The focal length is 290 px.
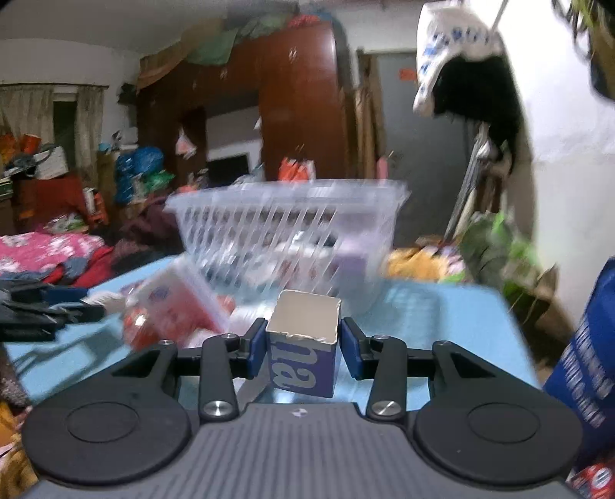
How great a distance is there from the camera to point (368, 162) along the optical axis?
2545mm

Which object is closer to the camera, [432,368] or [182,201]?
[432,368]

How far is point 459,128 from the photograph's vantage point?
215.2cm

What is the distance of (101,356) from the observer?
0.216 meters

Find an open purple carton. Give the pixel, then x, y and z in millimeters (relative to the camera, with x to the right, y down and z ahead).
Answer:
[304, 355], at (0, 43, 119)

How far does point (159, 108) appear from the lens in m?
2.852

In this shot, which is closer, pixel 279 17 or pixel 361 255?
pixel 361 255

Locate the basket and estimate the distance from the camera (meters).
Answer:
(288, 234), 0.273 meters

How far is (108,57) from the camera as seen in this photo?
2.594 metres

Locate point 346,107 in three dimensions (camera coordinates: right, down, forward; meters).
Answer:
(0.363, -1.308, 2.260)

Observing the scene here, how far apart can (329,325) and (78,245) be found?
5.659 ft

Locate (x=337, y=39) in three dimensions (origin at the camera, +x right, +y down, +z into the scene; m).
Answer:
(0.299, -1.996, 2.070)

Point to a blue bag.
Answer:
(584, 365)

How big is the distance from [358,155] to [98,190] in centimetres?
323.0

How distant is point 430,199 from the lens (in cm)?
240.8

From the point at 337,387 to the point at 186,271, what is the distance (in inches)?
5.59

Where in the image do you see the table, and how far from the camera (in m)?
[442, 311], 0.283 m

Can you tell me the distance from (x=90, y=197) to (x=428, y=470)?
393.4cm

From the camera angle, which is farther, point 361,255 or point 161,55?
point 161,55

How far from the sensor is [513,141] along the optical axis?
942 mm

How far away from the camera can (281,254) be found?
287 millimetres
